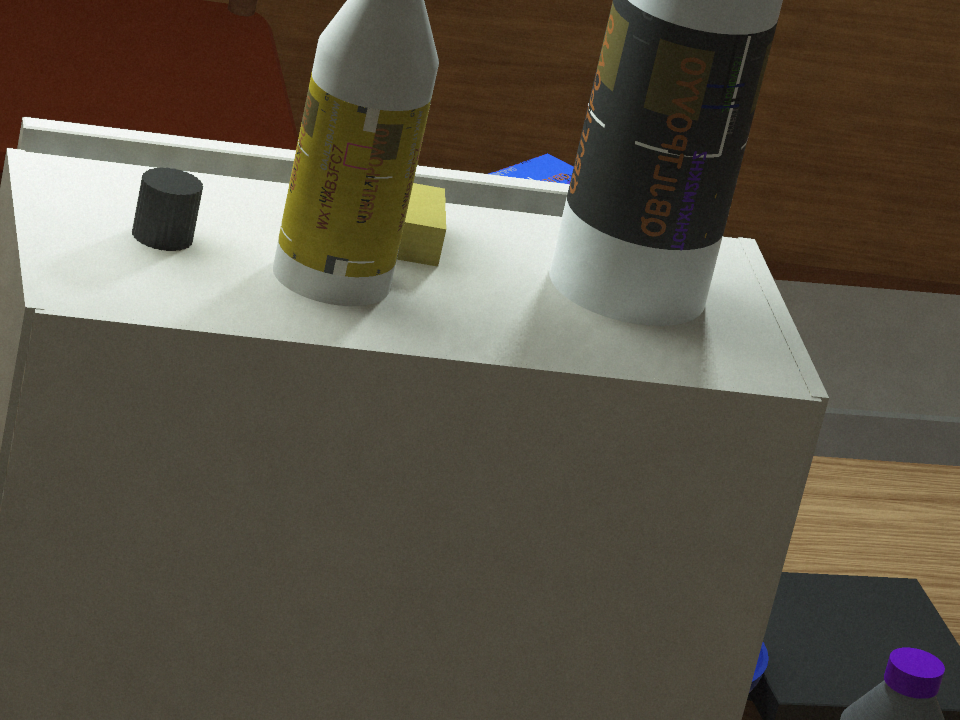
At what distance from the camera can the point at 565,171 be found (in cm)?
252.2

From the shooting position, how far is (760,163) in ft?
16.245

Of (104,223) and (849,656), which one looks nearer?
(104,223)

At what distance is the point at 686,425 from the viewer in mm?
1888

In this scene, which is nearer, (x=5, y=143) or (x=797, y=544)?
(x=797, y=544)

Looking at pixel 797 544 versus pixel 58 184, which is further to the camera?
pixel 797 544

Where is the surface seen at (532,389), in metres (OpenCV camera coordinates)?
(0.024, 0.013, 1.867)

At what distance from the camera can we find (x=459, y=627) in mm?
1921

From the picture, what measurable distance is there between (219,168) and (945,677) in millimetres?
628

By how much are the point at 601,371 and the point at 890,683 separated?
0.382 meters

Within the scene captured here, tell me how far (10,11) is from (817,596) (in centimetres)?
175.4

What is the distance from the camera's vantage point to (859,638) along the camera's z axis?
2447 mm

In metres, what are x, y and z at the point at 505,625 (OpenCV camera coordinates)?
(0.012, 0.124, 1.924)

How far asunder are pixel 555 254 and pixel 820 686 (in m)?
0.526

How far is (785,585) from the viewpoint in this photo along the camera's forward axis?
248.7 centimetres

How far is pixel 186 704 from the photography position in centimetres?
191.8

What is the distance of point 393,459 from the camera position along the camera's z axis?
187.3cm
